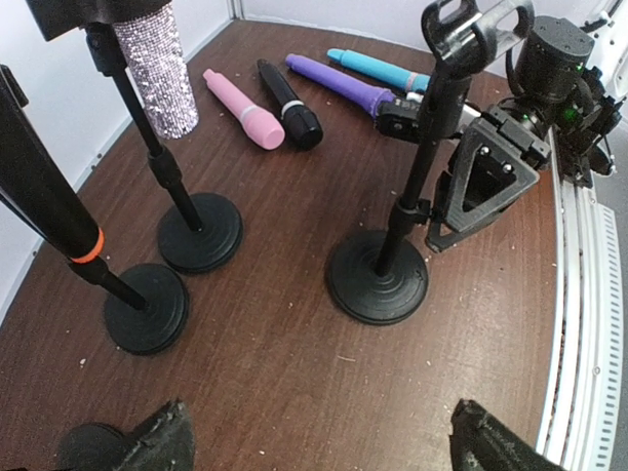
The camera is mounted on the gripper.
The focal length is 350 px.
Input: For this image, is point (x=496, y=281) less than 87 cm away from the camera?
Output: yes
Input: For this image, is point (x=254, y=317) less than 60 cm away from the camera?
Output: yes
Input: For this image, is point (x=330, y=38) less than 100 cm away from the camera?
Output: yes
